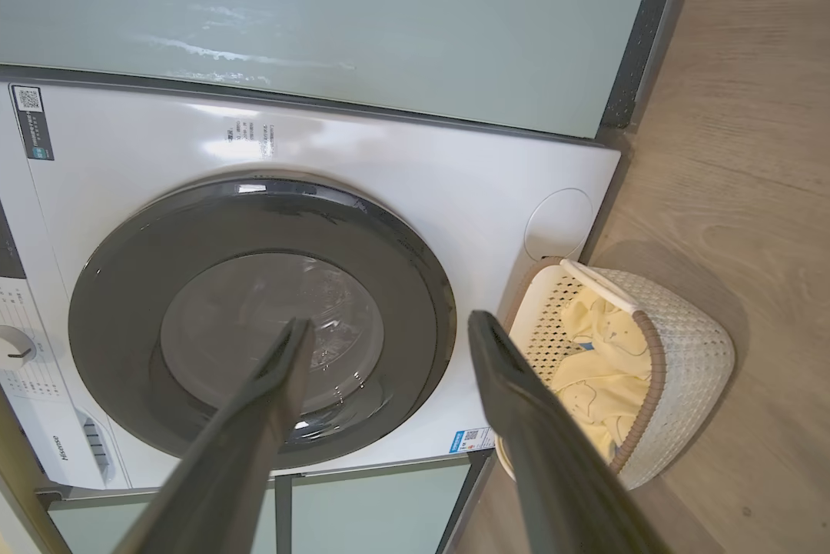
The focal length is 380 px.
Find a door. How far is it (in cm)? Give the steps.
Location: (134, 307)
Edge pixels: (72, 296), (453, 344)
Size in the image = √((453 − 72)² + (344 − 296)²) = 384 px
True size ≈ 45.7 cm
Depth = focal length × true size ÷ size in the image = 380 × 45.7 ÷ 384 = 45.2 cm
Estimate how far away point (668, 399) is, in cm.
35.1
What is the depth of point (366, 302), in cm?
53.1
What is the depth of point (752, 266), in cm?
38.1
